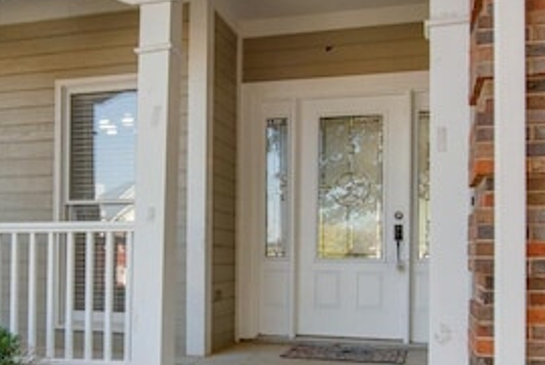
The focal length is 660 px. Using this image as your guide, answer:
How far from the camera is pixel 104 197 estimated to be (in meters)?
5.17

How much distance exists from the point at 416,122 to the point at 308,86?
85cm

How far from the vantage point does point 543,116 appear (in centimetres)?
264

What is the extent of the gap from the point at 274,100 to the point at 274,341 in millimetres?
1884

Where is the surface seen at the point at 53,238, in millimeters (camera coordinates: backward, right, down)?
(-3812, -1297, 331)

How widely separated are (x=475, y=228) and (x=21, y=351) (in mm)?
2240

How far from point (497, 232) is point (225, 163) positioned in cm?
278

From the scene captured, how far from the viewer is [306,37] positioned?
17.5ft

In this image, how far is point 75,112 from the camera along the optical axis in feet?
17.5

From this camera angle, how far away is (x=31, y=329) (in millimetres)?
3738

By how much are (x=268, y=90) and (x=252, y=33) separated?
0.48 meters

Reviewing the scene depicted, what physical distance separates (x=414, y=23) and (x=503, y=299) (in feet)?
10.0

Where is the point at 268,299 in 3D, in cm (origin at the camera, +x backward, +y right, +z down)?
(-518, -4, 93)

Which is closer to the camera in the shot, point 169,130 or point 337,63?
point 169,130

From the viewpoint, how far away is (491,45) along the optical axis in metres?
2.80

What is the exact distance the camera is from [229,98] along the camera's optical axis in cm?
518

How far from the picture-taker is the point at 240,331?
5151mm

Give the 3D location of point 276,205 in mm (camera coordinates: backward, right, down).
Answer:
(-5271, 22, 196)

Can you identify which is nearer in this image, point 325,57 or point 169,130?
point 169,130

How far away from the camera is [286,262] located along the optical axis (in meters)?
5.18
